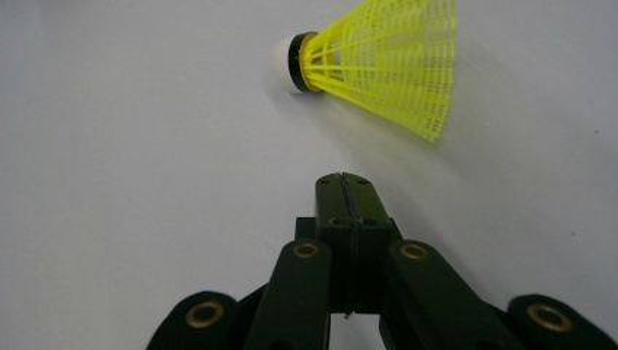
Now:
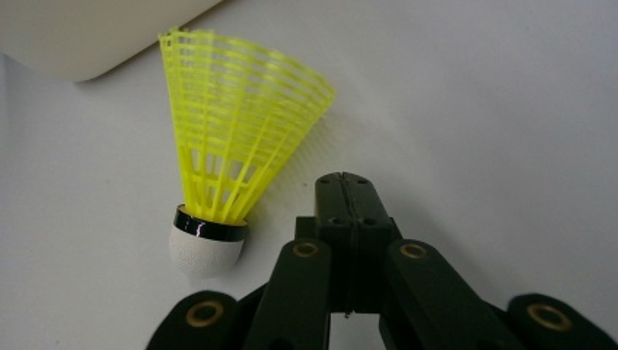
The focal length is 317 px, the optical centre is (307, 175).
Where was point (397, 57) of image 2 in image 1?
out of view
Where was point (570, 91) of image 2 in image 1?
out of view
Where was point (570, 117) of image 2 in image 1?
out of view
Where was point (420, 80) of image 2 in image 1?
out of view
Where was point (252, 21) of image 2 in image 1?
out of view
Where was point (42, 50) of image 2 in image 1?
out of view
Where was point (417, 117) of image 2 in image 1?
out of view
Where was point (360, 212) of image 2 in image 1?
on the gripper
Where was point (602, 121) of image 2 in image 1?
out of view
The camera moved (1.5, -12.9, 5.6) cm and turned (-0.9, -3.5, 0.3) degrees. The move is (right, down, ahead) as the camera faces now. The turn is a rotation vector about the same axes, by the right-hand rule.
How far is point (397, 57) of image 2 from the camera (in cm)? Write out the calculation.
Same point in image 1: out of view, so can't triangulate
Depth ≈ 14.3 cm
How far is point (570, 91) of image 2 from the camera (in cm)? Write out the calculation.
Same point in image 1: out of view, so can't triangulate
Depth ≈ 11.8 cm
